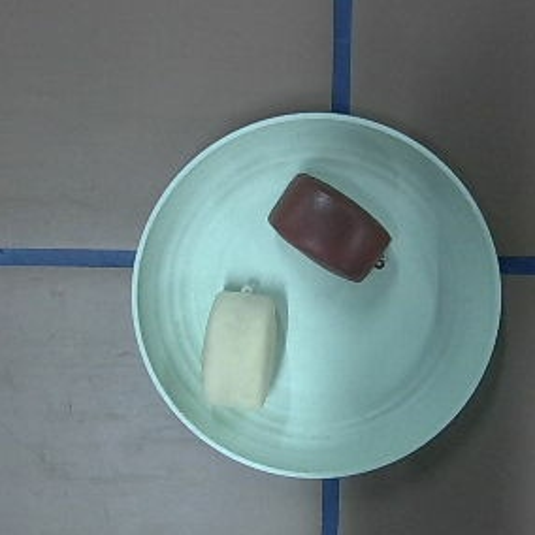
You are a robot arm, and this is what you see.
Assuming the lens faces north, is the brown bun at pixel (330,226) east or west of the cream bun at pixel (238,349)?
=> East
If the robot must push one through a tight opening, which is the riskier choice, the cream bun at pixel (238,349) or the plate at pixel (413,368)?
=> The plate
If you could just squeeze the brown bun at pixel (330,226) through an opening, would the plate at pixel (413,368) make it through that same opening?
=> No
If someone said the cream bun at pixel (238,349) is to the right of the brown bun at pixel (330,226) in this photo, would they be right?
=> No
